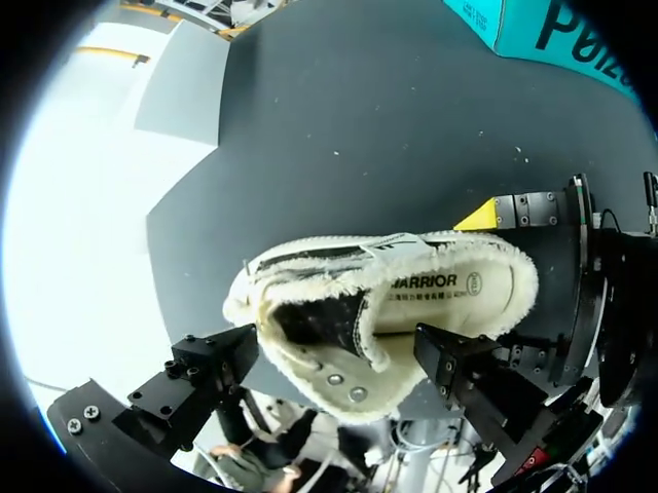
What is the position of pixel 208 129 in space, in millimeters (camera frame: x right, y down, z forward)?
(-184, -178, 238)

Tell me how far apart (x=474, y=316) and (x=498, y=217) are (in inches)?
2.86

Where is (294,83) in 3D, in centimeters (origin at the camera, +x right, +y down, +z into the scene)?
(-4.9, -20.1, 19.8)

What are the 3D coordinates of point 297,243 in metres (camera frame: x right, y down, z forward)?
(-0.034, -0.008, 0.191)

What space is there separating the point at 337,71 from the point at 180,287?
0.436m

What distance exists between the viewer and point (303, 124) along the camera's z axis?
0.653 feet

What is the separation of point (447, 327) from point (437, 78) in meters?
0.219

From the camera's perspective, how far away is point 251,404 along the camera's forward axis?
142.1cm

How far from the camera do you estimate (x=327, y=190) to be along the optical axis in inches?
7.73

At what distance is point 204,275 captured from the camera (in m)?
0.294

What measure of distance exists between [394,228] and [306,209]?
0.086m

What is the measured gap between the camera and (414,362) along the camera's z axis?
0.113 metres

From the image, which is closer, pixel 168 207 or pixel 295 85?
pixel 295 85

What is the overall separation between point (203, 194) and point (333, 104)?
230 millimetres

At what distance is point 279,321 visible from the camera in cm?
13.8

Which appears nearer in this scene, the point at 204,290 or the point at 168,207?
the point at 204,290

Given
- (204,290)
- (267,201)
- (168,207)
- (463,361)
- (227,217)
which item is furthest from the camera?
(168,207)

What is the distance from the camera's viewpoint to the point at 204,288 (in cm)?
30.0

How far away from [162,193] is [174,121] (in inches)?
8.67

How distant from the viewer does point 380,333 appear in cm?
15.9

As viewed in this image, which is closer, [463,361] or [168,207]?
[463,361]

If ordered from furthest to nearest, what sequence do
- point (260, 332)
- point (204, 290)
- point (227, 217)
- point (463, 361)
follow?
point (204, 290) > point (227, 217) > point (260, 332) > point (463, 361)

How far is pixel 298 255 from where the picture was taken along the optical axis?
166 millimetres
